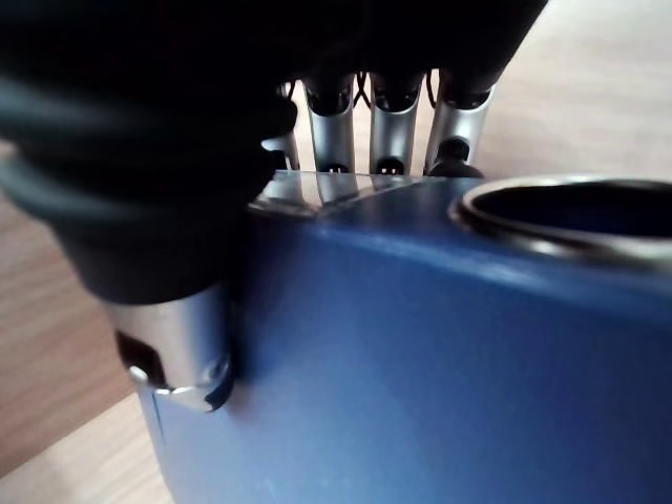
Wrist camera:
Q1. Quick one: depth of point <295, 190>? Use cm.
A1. 8.4 cm

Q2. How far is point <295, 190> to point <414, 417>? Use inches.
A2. 2.3 in

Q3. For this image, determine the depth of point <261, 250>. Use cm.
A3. 7.4 cm

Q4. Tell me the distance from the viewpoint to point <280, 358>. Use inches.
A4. 3.2 in

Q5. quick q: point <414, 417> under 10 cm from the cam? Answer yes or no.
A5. yes

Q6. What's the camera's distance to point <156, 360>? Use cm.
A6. 7.8 cm

